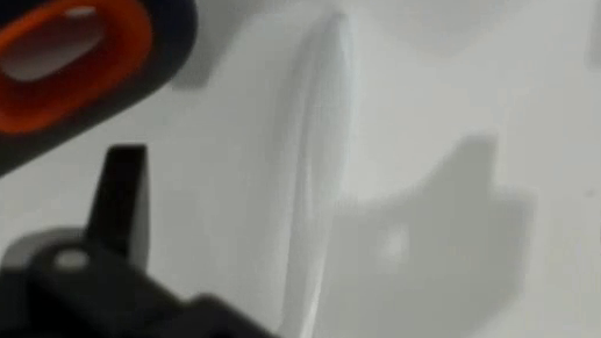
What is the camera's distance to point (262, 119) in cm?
19.8

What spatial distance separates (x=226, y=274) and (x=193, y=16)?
81mm

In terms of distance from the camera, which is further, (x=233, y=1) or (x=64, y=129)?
(x=233, y=1)

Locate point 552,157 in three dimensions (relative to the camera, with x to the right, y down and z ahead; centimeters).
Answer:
(6.2, -0.3, 22.1)

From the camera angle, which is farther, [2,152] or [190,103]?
[190,103]

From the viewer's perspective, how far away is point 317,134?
20.2 cm

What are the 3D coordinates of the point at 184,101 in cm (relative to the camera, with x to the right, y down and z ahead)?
(-2.6, -1.5, 19.1)

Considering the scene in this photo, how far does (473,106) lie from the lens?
0.21 metres

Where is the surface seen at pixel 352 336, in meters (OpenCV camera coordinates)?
(0.013, 0.044, 0.235)

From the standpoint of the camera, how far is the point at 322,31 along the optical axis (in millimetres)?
191

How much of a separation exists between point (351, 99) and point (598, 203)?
0.08 metres

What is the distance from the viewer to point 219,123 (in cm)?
19.6

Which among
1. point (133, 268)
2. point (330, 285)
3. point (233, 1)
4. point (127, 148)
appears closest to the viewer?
point (133, 268)

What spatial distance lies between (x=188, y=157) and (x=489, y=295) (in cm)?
9.3

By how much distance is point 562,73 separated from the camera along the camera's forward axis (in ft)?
0.69

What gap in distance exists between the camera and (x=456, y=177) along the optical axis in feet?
0.71

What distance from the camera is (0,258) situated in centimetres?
19.8

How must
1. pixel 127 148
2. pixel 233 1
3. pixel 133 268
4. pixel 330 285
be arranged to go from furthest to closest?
pixel 330 285, pixel 233 1, pixel 127 148, pixel 133 268

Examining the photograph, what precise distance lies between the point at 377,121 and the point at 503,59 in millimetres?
33

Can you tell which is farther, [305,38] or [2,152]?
[305,38]

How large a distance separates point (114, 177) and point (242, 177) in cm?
6.6

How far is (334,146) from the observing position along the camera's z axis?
20.5 centimetres
